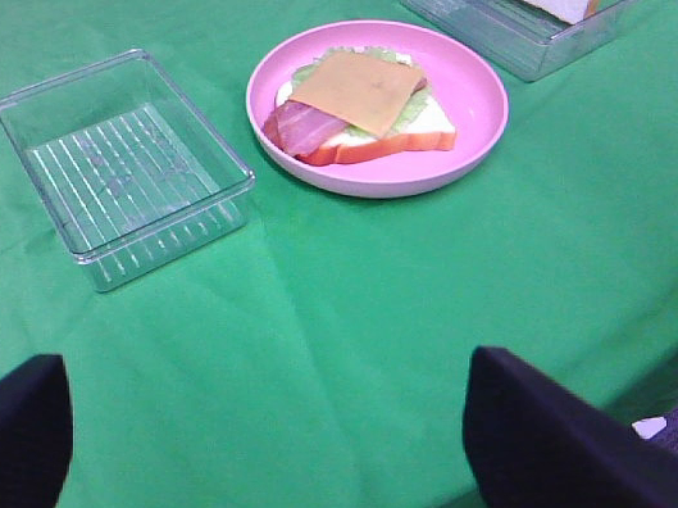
The approach depth from the fingertips to the cheese at (360,89) is about 427 mm.
In this image, the cheese at (360,89) sits on the gripper's right.
